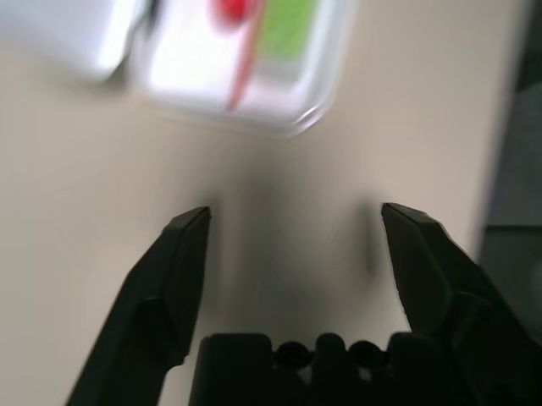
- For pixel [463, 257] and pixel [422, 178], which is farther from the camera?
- Pixel [422, 178]
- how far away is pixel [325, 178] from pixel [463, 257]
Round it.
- ~3 in
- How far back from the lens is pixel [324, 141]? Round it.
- ~6 in
